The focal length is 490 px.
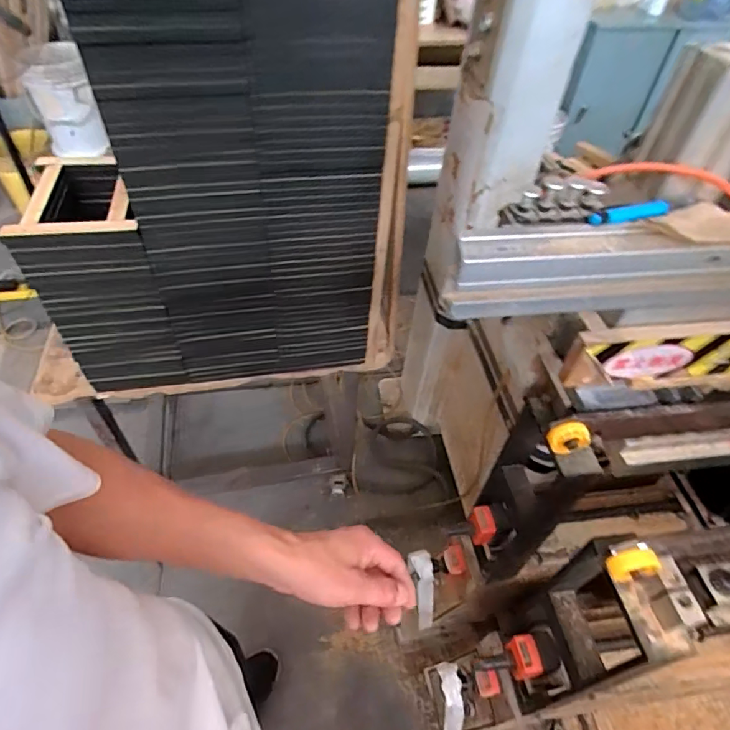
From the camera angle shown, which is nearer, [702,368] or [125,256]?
[702,368]

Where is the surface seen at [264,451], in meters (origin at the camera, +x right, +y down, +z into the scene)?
(-0.372, 0.317, 1.813)

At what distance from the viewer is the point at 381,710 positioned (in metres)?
1.31

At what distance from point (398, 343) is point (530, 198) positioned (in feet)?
6.25

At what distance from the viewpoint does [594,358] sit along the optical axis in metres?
0.57

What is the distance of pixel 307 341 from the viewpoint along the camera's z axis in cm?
102.3

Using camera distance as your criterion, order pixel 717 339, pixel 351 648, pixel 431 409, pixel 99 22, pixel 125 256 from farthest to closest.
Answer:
pixel 431 409 > pixel 351 648 > pixel 125 256 > pixel 717 339 > pixel 99 22

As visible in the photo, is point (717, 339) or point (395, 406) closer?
point (717, 339)

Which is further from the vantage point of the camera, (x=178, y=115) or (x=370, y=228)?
(x=370, y=228)

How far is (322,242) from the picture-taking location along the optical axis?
0.83 metres

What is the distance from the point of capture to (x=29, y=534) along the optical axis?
23.0cm

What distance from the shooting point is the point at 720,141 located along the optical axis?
0.45m

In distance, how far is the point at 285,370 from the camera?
3.536 ft

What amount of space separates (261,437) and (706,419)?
1.45m

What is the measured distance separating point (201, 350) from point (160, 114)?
46.4 cm

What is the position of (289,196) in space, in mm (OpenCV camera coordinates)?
(-119, -261, 753)

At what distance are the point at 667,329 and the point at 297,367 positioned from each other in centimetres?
70.3

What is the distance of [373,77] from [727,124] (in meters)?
0.44

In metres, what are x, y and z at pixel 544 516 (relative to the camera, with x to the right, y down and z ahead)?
(0.294, 0.250, 0.831)

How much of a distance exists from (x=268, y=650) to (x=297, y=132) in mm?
1277

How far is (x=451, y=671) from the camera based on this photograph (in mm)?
960

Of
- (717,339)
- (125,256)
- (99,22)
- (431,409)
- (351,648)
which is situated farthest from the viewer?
(431,409)

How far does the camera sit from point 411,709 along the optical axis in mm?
1315
